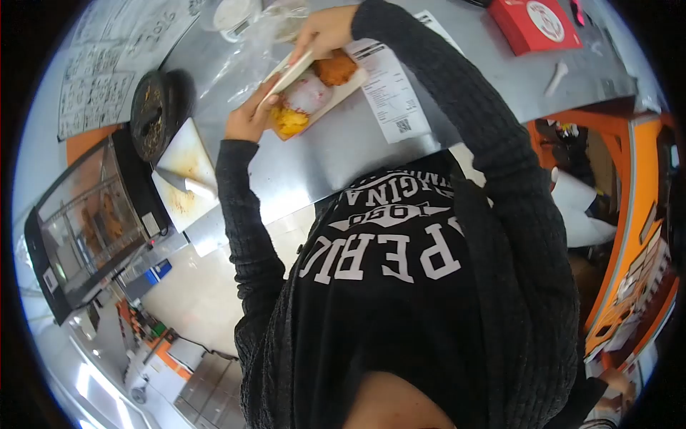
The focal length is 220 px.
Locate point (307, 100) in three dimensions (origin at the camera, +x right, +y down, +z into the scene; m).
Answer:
(-0.068, -0.195, 0.314)

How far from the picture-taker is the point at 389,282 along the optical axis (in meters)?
0.162

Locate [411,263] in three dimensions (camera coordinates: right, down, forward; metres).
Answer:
(0.053, 0.036, 0.181)

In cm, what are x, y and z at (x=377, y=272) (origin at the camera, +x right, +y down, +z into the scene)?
(2.2, 4.0, 16.7)

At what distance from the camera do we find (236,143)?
24.6 centimetres

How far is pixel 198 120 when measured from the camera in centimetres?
41.1

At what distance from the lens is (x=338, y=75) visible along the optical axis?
11.61 inches

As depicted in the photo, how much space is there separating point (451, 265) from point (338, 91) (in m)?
0.327

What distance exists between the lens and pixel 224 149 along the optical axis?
249 mm

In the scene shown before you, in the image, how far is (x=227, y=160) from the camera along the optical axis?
247 mm

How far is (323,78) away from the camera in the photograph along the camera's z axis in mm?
309

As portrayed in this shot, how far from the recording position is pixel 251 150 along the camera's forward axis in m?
0.266

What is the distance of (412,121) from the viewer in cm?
33.3

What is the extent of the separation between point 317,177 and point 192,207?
40.3cm

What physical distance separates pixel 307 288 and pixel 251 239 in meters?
0.148
